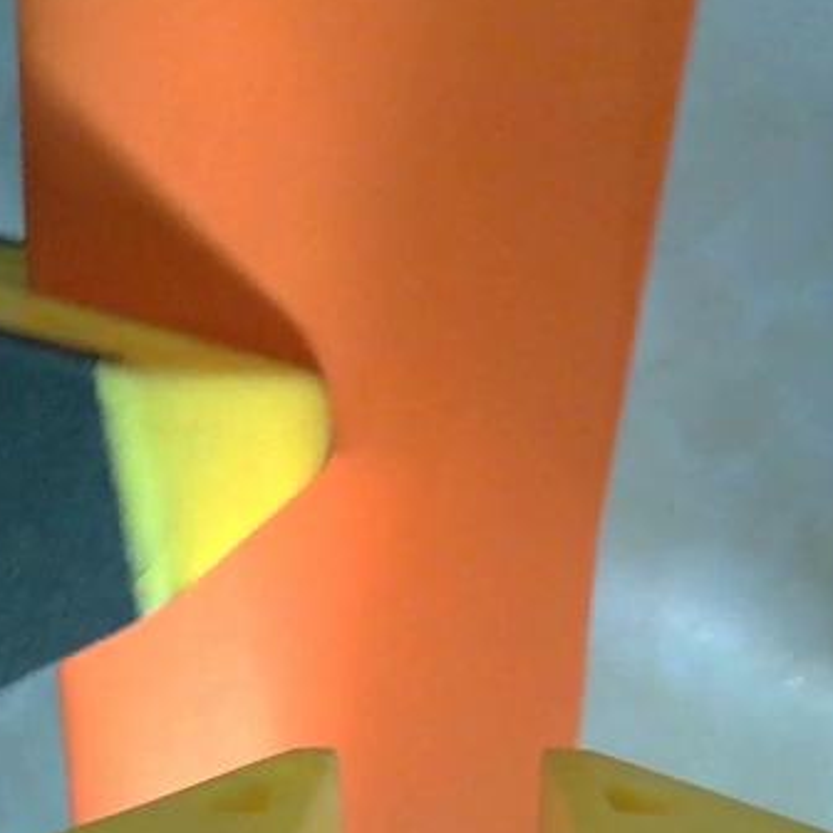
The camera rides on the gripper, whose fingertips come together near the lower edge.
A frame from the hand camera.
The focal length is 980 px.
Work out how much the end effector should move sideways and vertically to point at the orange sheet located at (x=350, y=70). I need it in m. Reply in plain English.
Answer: Needs 0.012 m left and 0.058 m up to point at the orange sheet.
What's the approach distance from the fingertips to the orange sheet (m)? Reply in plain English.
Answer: Around 0.076 m to go.
